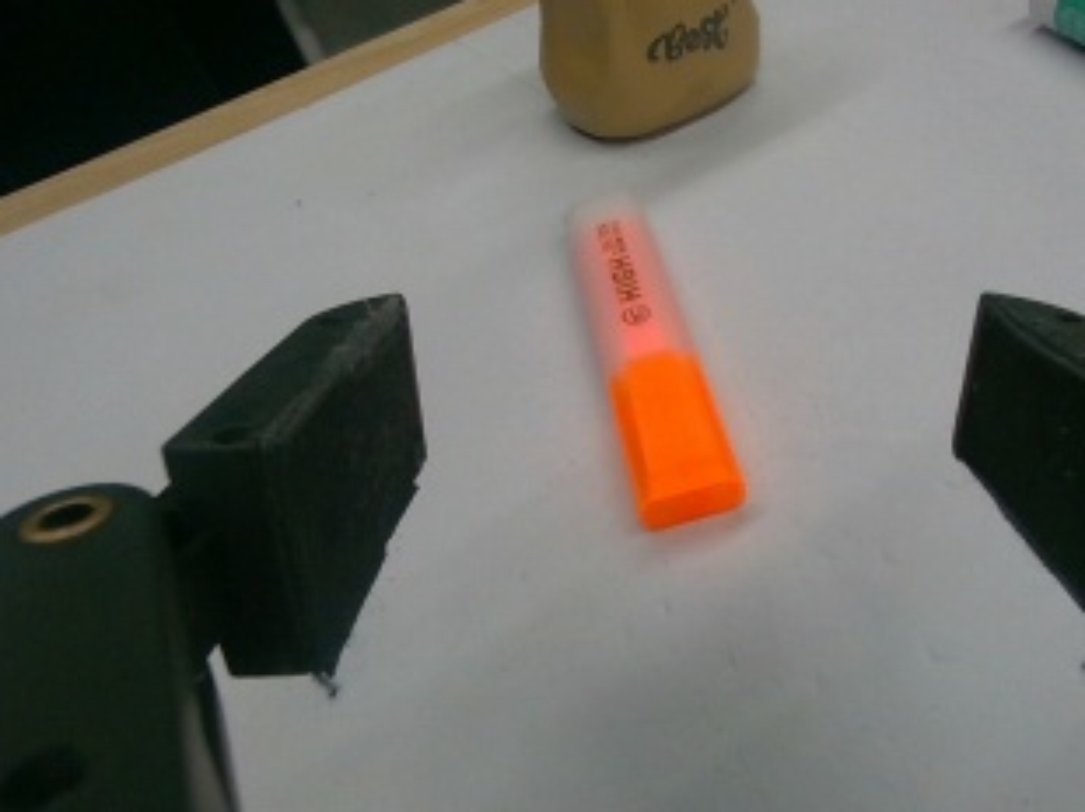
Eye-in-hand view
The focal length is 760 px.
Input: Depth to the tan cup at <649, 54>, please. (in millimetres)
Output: approximately 261 mm
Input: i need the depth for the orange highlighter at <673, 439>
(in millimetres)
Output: approximately 172 mm
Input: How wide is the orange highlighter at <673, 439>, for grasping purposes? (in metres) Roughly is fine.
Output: approximately 0.02 m
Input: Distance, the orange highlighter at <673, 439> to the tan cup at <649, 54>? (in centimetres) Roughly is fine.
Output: approximately 16 cm
